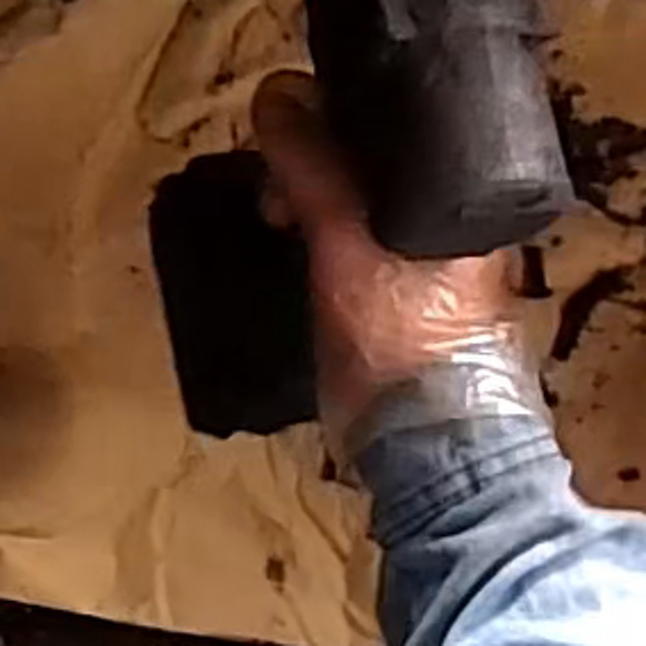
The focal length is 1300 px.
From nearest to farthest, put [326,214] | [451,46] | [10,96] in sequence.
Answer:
1. [451,46]
2. [326,214]
3. [10,96]

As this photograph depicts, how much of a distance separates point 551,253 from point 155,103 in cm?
24.5

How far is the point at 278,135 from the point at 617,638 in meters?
0.189

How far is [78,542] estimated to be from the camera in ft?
2.241

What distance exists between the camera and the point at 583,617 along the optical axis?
0.382 metres

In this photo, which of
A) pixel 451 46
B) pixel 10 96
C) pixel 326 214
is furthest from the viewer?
pixel 10 96

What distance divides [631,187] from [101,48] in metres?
0.320

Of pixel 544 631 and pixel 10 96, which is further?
pixel 10 96

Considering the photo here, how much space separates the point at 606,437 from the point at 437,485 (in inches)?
15.12

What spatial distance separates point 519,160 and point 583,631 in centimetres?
13.7

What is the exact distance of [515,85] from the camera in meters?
0.371

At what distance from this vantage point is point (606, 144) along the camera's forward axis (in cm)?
78.2

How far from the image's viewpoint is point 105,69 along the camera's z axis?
0.698 m

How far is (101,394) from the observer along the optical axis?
27.34 inches

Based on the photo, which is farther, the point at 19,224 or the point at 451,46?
the point at 19,224

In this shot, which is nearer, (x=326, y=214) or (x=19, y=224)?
(x=326, y=214)

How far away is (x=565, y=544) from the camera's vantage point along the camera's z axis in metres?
0.392

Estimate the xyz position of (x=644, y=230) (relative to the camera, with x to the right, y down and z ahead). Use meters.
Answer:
(0.190, -0.054, 0.791)

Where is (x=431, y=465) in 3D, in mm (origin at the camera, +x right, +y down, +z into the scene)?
(34, 44, 405)

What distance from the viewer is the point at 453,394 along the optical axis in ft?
1.330

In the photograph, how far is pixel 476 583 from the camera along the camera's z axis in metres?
0.392

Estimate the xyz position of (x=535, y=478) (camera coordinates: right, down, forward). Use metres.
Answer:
(0.064, 0.047, 0.396)

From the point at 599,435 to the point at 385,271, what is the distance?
395 mm
